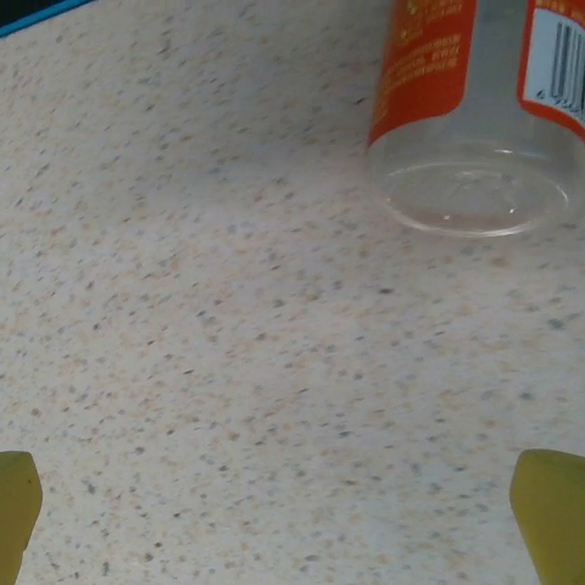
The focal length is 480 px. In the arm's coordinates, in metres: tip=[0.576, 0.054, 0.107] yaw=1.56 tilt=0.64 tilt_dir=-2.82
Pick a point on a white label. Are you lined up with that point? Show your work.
White label: at (561, 79)
Where the gripper would land if it went straight down: (328, 421)
Offset right in the picture ≈ 0.069 m
Offset up in the picture ≈ 0.094 m
Picture right, in the arm's axes = (cos(yaw), sin(yaw)) = (cos(1.56), sin(1.56)) = (0.011, 1.000)
Picture up, in the arm's axes = (-sin(yaw), cos(yaw)) = (-1.000, 0.011)
Move = offset right × picture right + offset up × picture up = 0.069 × (0.011, 1.000) + 0.094 × (-1.000, 0.011) = (-0.093, 0.070) m
New position = tip + move = (0.576, 0.054) + (-0.093, 0.070) = (0.483, 0.124) m
Length of the move = √((-0.093)² + 0.070²) = 0.116 m
Lined up (within 0.02 m)? 0.116 ≥ 0.02, so no
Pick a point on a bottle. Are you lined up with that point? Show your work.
Bottle: at (461, 51)
Where the gripper would land if it went straight down: (328, 421)
Offset right in the picture ≈ 0.045 m
Offset up in the picture ≈ 0.102 m
Picture right, in the arm's axes = (cos(yaw), sin(yaw)) = (cos(1.56), sin(1.56)) = (0.011, 1.000)
Picture up, in the arm's axes = (-sin(yaw), cos(yaw)) = (-1.000, 0.011)
Move = offset right × picture right + offset up × picture up = 0.045 × (0.011, 1.000) + 0.102 × (-1.000, 0.011) = (-0.102, 0.046) m
New position = tip + move = (0.576, 0.054) + (-0.102, 0.046) = (0.474, 0.100) m
Length of the move = √((-0.102)² + 0.046²) = 0.112 m
Lined up (within 0.02 m)? 0.112 ≥ 0.02, so no
